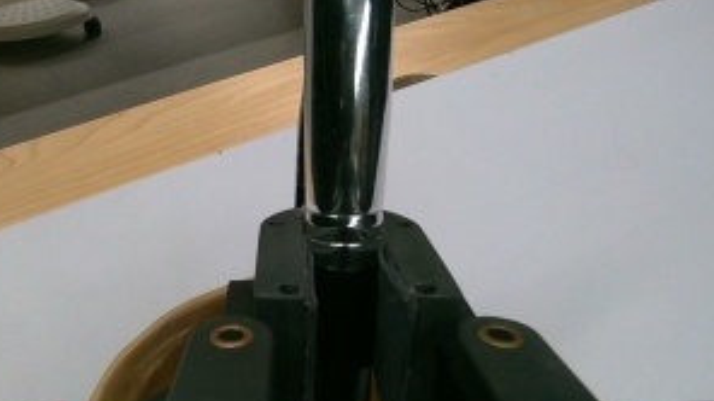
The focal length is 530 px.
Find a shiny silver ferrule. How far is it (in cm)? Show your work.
Position in the image: (348, 3)
Opposite edges: (302, 104), (389, 106)
Size in the image = √((389 - 302)² + (106 - 104)²) = 87 px
Real size ≈ 1.5 cm
Depth = focal length · real size / size in the image = 530 · 1.5 / 87 = 9.1 cm
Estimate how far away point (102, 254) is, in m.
0.233
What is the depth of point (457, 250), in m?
0.226
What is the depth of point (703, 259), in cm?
21.5
